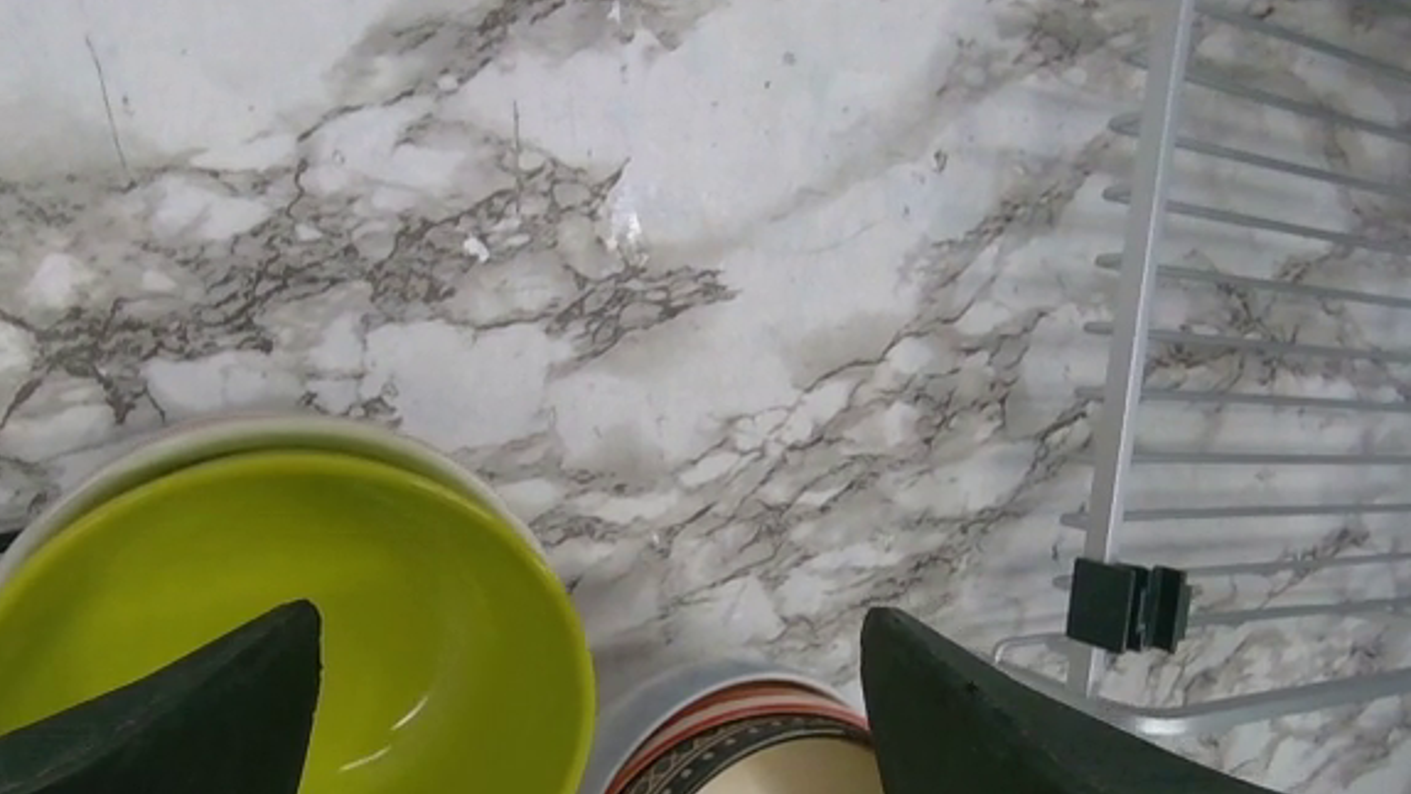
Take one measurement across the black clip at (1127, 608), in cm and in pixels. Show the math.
Actual size: about 2.9 cm
Opposite edges: (1123, 649), (1133, 566)
Apparent size = sqrt((1133 - 1123)^2 + (649 - 566)^2) = 84 px
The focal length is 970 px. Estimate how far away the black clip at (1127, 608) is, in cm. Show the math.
Distance from the camera = focal length * actual size / apparent size = 970 * 2.9 / 84 = 33.5 cm
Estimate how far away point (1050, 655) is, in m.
0.43
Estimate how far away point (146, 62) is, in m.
0.25
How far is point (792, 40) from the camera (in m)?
0.33
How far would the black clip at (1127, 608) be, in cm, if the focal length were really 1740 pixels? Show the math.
Distance from the camera = focal length * actual size / apparent size = 1740 * 2.9 / 84 = 60.1 cm
